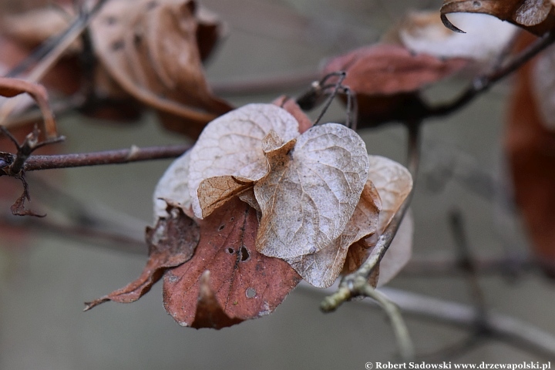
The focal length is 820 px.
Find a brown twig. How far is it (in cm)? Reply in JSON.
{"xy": [103, 157], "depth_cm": 13.8}
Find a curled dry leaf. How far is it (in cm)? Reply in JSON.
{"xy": [388, 78], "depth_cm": 16.4}
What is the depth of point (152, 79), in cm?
18.2
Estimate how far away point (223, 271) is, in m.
0.14
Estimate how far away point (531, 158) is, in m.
0.22
